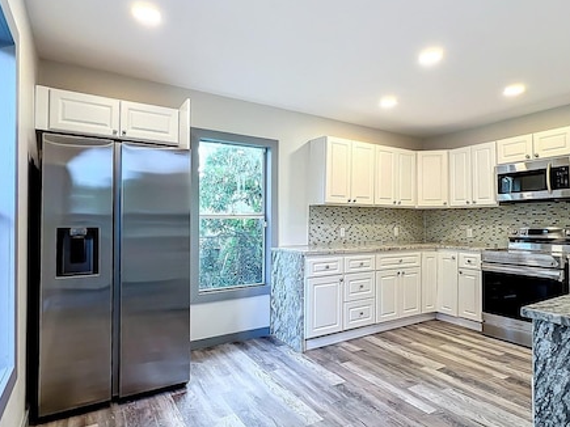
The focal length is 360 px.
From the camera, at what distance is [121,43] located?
8.80ft

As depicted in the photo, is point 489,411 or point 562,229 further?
point 562,229

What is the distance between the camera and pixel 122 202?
8.18 feet

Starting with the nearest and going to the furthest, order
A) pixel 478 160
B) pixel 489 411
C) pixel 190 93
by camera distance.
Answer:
pixel 489 411
pixel 190 93
pixel 478 160

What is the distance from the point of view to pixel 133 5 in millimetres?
2229

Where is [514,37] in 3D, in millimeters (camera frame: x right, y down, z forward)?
(1559, -1191, 2473)

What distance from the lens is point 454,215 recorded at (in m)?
4.89

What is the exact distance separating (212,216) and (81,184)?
1434 mm

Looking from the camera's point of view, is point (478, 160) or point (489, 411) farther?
point (478, 160)

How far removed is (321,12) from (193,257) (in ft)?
7.70

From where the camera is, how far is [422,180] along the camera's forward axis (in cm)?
468

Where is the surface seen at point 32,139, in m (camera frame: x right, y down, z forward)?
(-1.59, -0.46, 2.38)

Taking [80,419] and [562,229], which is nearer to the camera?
[80,419]

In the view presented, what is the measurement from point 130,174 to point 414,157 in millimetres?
3530

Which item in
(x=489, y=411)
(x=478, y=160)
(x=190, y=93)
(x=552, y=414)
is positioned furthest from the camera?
(x=478, y=160)

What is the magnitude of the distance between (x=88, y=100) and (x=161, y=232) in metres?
1.02

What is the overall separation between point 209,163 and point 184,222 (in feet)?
3.68

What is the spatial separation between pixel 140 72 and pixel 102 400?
8.34 ft

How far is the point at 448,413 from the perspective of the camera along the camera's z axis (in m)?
2.22

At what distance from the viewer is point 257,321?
152 inches

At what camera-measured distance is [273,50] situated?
276 cm

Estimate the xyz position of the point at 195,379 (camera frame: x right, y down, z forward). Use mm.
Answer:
(-690, 1297, 2812)

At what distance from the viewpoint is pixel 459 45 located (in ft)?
8.55
